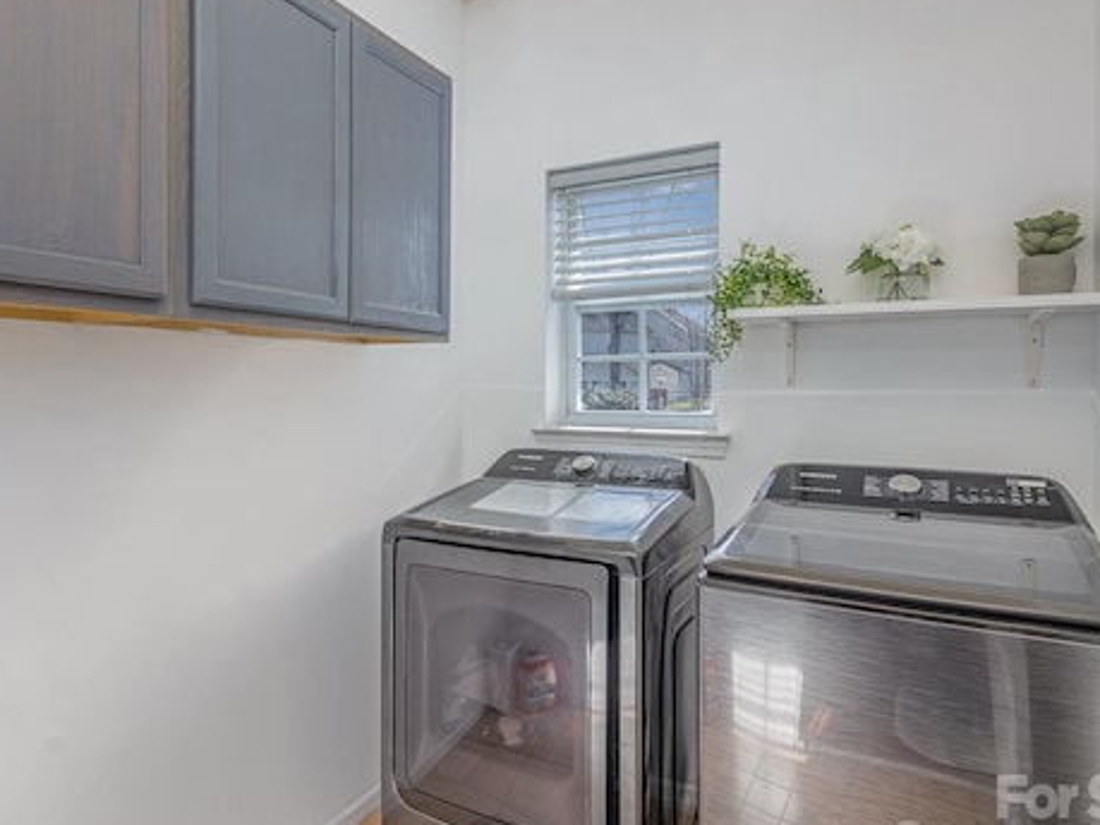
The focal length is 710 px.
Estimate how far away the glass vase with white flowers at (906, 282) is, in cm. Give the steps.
Opposite edges: (877, 286), (930, 283)
Actual size ≈ 14.7 cm
Size in pixels = √((930 − 877)² + (286 − 283)²) = 53 px
Depth = focal length × actual size ÷ size in pixels = 710 × 14.7 ÷ 53 = 196.9 cm
